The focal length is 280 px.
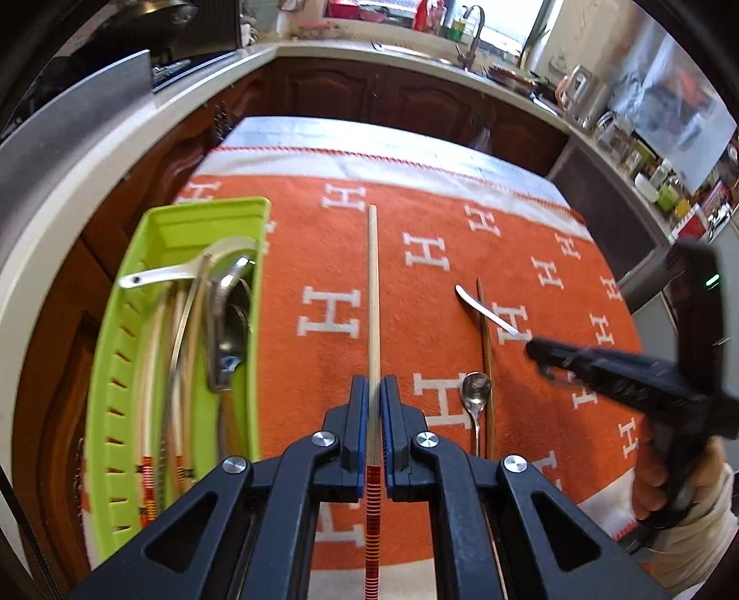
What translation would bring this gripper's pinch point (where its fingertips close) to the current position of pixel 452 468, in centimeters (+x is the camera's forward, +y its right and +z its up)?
(-6.4, 2.3, -0.7)

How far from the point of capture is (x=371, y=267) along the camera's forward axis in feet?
0.519

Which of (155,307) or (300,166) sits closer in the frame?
(155,307)

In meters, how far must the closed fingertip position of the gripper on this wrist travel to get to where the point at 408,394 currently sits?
0.079

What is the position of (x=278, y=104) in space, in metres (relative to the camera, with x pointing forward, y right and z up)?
(0.715, -0.294, 0.689)

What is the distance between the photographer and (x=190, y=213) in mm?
200

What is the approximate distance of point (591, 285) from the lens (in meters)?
0.327

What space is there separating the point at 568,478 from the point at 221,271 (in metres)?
0.345

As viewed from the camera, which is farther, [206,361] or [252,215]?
[252,215]

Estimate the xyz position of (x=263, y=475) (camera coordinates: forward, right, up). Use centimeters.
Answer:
(6.7, -3.0, -4.6)

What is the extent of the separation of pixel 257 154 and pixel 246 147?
0.100 feet

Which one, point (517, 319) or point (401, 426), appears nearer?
point (401, 426)

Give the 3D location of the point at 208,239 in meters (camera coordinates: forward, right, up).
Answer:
(0.225, -0.146, 0.068)

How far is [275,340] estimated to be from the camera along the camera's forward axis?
0.661 feet

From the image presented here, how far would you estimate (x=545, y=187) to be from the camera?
1.553 ft

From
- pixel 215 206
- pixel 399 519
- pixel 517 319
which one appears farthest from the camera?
pixel 517 319

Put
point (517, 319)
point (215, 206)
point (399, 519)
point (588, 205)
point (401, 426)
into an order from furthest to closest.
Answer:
point (588, 205), point (517, 319), point (215, 206), point (399, 519), point (401, 426)

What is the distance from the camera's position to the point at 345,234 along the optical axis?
268 mm

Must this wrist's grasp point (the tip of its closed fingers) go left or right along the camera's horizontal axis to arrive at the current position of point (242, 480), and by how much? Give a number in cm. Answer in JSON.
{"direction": "left", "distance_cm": 3.2}

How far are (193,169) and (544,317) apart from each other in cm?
57.4

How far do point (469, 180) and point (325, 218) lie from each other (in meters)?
0.249

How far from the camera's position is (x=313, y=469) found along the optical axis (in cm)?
6.8

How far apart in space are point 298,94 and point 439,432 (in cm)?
97.8

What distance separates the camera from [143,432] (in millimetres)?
138

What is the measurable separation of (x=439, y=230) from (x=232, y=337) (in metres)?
0.237

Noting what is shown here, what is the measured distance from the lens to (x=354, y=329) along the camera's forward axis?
0.218m

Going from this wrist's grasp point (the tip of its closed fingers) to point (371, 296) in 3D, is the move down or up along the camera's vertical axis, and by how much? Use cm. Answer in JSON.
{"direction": "up", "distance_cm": 4.4}
